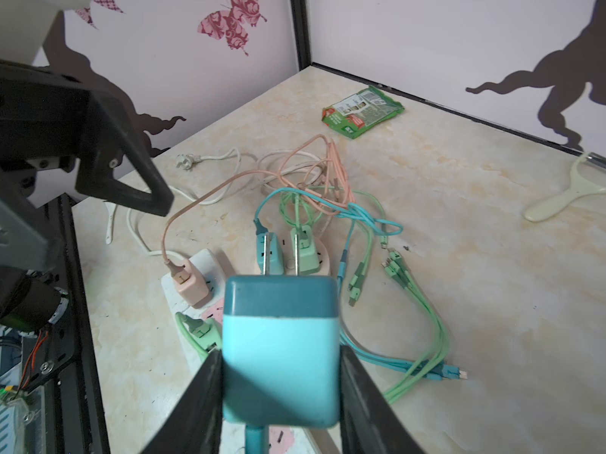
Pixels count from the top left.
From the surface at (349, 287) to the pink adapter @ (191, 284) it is 196 millimeters.
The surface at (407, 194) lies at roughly 416 millimeters from the camera.
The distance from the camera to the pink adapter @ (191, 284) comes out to 285 millimeters.
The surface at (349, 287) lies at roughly 341 millimeters from the camera.
